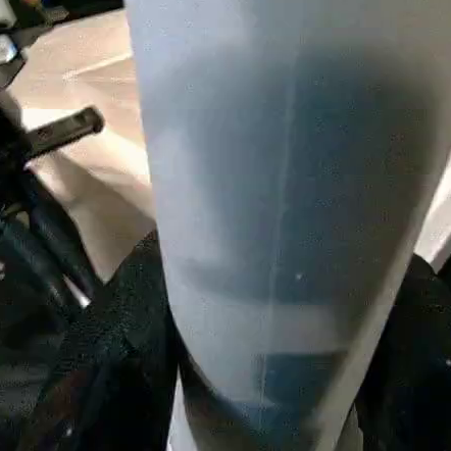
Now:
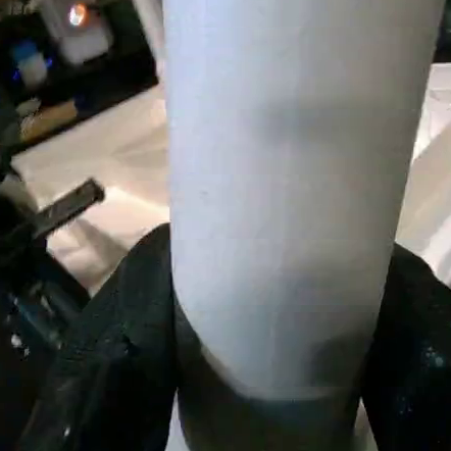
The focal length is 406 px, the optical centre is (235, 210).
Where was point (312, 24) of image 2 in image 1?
out of view
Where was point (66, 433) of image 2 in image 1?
on the gripper
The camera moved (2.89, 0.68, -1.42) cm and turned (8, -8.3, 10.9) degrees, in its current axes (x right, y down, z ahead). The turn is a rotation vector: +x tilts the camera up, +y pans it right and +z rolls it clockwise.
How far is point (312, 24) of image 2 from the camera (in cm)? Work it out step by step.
Match in image 1: out of view, so can't triangulate
Estimated depth ≈ 4.5 cm
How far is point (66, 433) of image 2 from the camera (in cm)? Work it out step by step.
Match in image 1: it moves with the camera, so can't triangulate
Estimated depth ≈ 5.3 cm
